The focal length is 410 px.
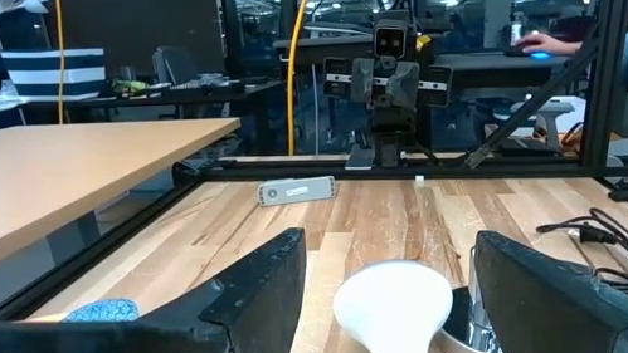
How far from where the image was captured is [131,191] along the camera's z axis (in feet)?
2.37

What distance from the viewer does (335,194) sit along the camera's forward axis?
0.68 meters

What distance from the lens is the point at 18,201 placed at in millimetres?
584

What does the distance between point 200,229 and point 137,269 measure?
11.4cm

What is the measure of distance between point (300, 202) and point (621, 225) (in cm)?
44.4

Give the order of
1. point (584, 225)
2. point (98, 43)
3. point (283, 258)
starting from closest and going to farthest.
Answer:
point (283, 258), point (584, 225), point (98, 43)

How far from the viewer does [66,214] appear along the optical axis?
1.842ft

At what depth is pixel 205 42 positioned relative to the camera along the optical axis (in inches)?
101.40

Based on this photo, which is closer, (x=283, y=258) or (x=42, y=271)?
(x=283, y=258)

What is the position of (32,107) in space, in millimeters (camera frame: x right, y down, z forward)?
(-1492, -368, 2274)

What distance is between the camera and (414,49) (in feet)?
1.90

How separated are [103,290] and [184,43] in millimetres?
2393

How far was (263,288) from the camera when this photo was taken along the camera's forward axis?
7.4cm

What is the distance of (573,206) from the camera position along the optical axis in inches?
22.26

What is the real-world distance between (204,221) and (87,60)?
6.793 feet

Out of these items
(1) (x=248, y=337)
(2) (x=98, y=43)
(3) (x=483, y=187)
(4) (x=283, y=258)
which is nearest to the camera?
(1) (x=248, y=337)

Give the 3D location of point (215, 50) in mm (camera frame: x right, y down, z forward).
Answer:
(-610, -789, 2607)

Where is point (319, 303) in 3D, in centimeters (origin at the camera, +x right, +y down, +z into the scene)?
(0.5, 12.3, 39.5)

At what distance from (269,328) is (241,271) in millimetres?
12

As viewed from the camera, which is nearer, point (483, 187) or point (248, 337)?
point (248, 337)

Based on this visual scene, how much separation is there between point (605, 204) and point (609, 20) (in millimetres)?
277

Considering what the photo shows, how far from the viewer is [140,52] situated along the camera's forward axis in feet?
8.44
